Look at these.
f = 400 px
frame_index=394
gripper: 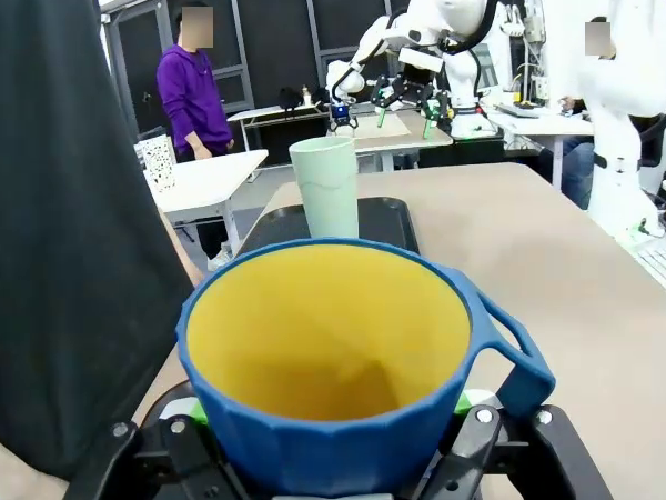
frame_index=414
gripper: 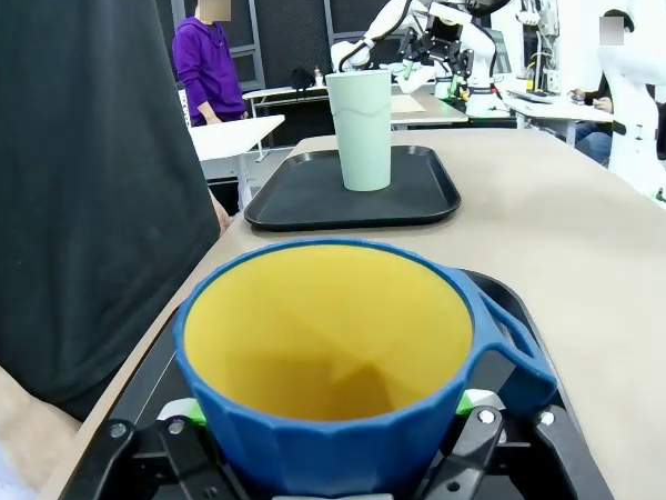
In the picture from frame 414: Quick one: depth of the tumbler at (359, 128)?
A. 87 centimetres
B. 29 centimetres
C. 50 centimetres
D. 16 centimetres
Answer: C. 50 centimetres
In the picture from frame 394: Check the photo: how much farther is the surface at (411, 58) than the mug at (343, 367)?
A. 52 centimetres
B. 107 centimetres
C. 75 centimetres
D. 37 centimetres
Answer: A. 52 centimetres
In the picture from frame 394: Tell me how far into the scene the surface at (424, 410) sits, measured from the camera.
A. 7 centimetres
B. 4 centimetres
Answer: A. 7 centimetres
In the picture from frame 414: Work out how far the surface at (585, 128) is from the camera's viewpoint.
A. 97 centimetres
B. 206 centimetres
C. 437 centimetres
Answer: B. 206 centimetres
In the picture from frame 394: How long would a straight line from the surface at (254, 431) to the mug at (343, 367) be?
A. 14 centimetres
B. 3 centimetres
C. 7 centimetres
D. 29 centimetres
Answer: C. 7 centimetres
